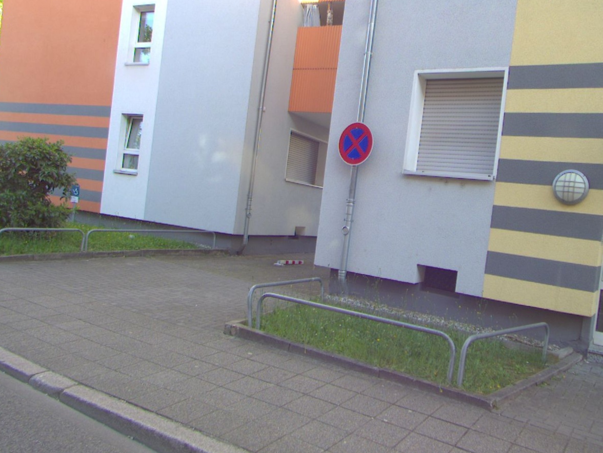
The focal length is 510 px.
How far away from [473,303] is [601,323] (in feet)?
4.98

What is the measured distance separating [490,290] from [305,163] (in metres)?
9.53

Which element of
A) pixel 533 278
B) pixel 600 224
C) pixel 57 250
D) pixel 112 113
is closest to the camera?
pixel 600 224

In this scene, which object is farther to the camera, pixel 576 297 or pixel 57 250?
pixel 57 250

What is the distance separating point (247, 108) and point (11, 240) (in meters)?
5.41

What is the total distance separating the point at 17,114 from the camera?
54.2 feet

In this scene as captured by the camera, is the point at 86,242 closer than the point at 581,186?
No

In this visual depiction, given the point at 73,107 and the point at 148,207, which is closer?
the point at 148,207

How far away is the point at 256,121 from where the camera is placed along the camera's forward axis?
12317 millimetres

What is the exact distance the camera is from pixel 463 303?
6.44 meters

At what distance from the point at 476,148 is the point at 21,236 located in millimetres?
8308

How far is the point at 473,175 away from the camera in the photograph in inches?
257

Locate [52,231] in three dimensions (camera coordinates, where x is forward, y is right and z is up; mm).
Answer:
(10269, -4701, -92)

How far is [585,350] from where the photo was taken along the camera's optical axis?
5.50m

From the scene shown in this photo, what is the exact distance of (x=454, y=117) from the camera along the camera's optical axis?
674 centimetres

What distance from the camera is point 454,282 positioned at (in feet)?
21.9

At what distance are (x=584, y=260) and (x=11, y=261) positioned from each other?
8493mm

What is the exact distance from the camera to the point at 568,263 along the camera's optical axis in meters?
5.53

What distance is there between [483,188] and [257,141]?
7072mm

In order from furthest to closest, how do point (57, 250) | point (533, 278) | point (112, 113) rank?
point (112, 113) → point (57, 250) → point (533, 278)

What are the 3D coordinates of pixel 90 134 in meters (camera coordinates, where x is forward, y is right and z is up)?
(14.77, -5.77, 2.46)

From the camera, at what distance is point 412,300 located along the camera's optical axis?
683cm

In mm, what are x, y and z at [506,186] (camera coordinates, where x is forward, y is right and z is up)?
(5992, 2536, 470)
